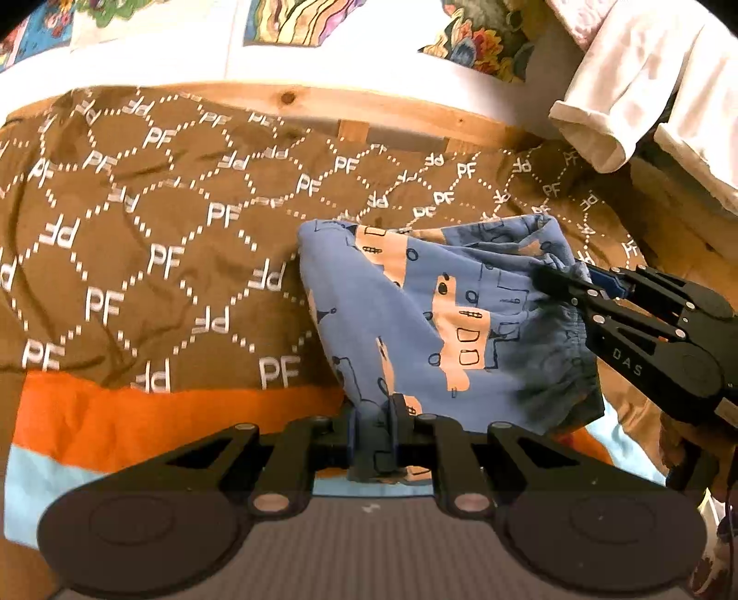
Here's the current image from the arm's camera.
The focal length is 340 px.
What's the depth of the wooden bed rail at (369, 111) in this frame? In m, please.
Approximately 0.455 meters.
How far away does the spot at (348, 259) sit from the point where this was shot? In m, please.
0.197 meters from the camera.
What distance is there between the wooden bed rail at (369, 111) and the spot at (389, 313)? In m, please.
It comes to 0.417 meters.
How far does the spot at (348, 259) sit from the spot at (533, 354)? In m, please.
Around 0.130 meters.
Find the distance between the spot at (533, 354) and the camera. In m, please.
Its depth is about 0.200 meters.
